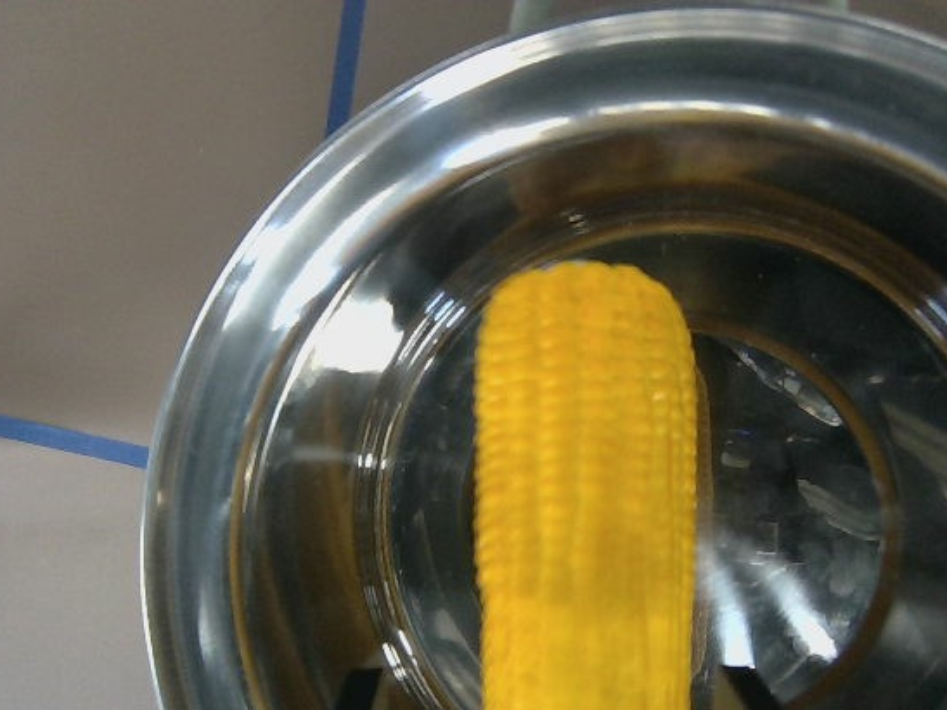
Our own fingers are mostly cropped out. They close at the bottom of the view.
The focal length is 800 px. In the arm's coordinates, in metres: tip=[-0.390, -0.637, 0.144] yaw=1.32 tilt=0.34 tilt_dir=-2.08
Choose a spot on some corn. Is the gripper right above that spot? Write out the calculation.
Corn: pixel (586, 364)
Where the gripper would land: (562, 682)
Gap right in the image ≈ 0.003 m
Gap up in the image ≈ 0.070 m
Image right, in the arm's axes = (cos(yaw), sin(yaw)) = (cos(1.32), sin(1.32)) = (0.248, 0.969)
Image up, in the arm's axes = (-sin(yaw), cos(yaw)) = (-0.969, 0.248)
Move = gap right × image right + gap up × image up = 0.003 × (0.248, 0.969) + 0.070 × (-0.969, 0.248) = (-0.067, 0.020) m
Goal = tip + move = (-0.390, -0.637) + (-0.067, 0.020) = (-0.457, -0.617) m
Length of the move = √((-0.067)² + 0.020²) = 0.070 m
Lined up (within 0.02 m)? 0.070 ≥ 0.02, so no
